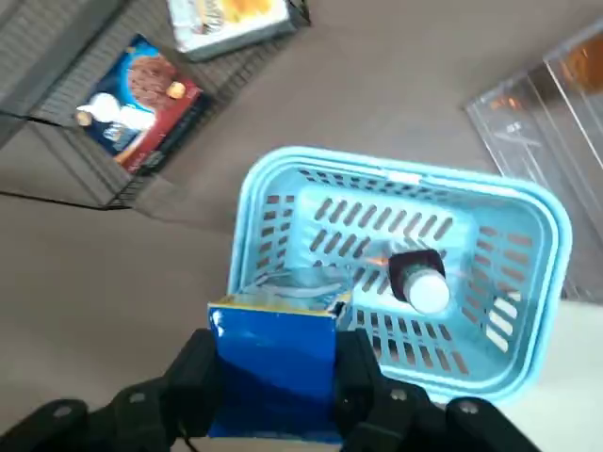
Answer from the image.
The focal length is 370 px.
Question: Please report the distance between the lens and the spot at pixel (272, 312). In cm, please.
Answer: Around 12.1 cm.

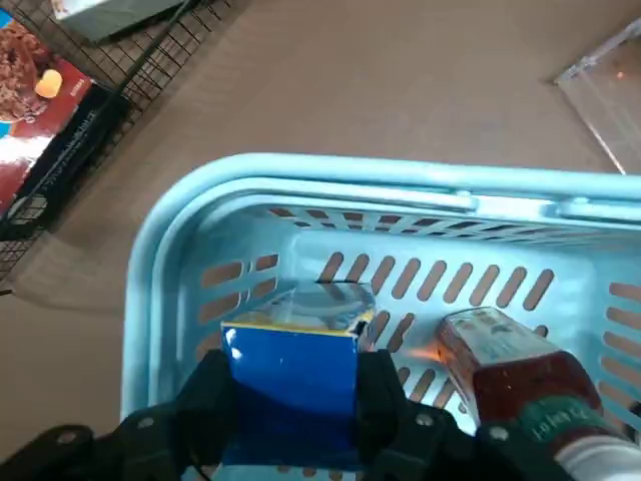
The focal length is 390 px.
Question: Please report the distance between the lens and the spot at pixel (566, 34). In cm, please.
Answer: Around 31.1 cm.

